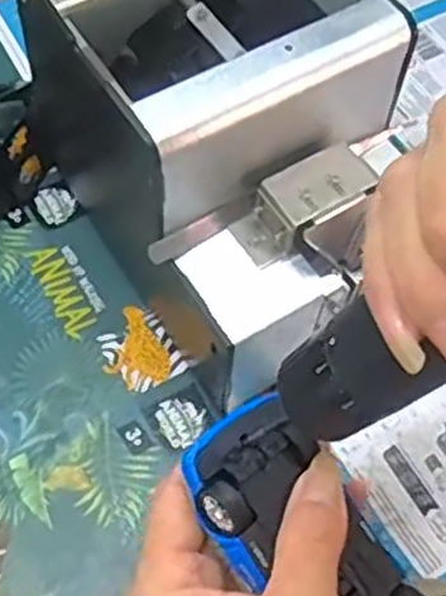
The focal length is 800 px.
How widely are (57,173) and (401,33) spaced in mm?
215

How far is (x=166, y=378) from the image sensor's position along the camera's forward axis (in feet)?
1.313

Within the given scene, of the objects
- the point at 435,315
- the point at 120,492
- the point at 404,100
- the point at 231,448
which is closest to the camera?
the point at 435,315

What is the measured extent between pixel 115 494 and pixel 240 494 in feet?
0.304

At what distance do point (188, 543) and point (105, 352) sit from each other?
5.09 inches

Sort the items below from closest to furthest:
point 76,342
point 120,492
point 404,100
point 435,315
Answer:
point 435,315, point 120,492, point 76,342, point 404,100

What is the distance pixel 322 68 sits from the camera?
306 millimetres

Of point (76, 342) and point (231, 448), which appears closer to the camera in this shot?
point (231, 448)

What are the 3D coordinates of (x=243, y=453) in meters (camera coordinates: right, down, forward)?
(0.007, 0.058, 0.304)

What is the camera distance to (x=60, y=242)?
434 millimetres

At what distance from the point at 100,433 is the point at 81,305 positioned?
7.1 cm

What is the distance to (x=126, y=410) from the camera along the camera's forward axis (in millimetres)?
389

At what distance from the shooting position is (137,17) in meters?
0.350

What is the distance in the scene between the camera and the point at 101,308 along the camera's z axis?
0.417m

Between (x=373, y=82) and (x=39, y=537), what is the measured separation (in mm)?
251

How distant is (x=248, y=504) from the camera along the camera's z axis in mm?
297

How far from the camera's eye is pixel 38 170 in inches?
17.73

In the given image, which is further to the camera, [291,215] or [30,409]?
[30,409]

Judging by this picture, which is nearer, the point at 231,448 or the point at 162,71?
the point at 231,448

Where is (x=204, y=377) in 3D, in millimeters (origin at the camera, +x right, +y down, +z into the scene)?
(-9, 38, 394)

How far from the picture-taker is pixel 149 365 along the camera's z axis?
40.2cm

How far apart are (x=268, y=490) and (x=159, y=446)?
0.094 meters

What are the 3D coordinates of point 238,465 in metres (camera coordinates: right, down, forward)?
(0.005, 0.062, 0.302)
